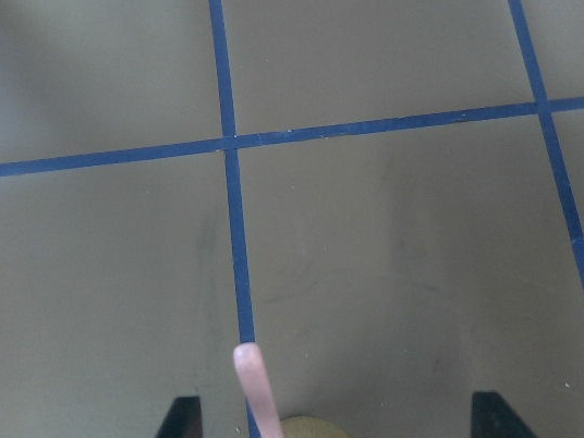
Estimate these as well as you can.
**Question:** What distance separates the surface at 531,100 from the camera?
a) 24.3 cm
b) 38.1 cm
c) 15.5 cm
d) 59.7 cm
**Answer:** b) 38.1 cm

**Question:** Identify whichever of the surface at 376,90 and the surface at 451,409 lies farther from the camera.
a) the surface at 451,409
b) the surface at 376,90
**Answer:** b) the surface at 376,90

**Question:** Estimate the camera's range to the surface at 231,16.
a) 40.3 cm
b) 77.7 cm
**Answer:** a) 40.3 cm

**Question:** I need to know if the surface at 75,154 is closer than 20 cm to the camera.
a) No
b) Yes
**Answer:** a) No

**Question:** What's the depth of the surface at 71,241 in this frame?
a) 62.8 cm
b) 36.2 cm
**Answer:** b) 36.2 cm

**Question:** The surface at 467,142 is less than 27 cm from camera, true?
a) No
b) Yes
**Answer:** a) No

